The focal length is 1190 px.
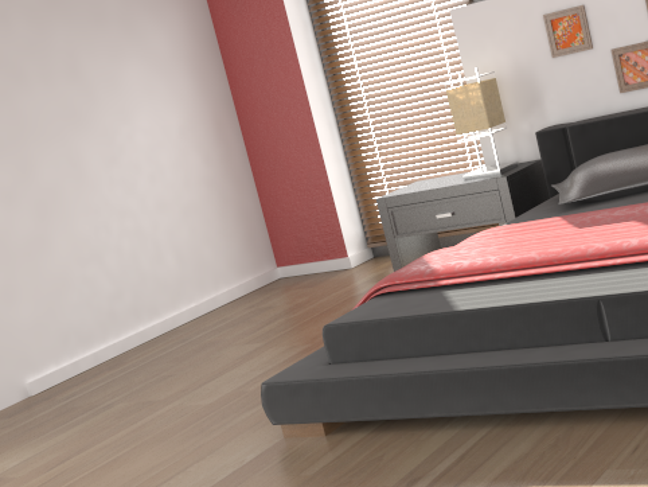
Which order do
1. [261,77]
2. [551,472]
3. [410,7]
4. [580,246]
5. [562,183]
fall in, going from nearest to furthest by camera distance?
1. [551,472]
2. [580,246]
3. [562,183]
4. [410,7]
5. [261,77]

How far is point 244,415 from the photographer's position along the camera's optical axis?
4.07 metres

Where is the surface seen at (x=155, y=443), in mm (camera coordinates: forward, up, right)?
(4008, -668, -563)

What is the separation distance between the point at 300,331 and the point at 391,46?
1.86 m

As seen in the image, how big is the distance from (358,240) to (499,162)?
1148mm

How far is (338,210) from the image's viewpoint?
6.49 meters

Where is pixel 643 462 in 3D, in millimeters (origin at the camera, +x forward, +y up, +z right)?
(2746, -511, 746)

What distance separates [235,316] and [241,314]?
4 cm

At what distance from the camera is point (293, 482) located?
3250mm

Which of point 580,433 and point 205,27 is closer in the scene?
point 580,433

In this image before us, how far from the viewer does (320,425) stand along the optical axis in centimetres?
359

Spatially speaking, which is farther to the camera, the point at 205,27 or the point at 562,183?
the point at 205,27

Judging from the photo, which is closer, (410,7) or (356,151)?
(410,7)

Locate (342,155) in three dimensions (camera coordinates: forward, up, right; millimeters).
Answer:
(6583, 485, 102)

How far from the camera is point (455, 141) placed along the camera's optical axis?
6.16 meters

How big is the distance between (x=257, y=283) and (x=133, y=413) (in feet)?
7.18

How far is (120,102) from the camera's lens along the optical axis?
5970 mm

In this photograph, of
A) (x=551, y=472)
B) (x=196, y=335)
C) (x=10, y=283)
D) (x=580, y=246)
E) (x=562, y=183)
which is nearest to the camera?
(x=551, y=472)

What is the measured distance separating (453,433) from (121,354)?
2763 mm

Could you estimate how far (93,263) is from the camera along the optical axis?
570 cm

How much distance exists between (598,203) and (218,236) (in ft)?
8.07

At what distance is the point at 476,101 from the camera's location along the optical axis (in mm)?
5398

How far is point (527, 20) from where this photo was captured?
5.49 meters
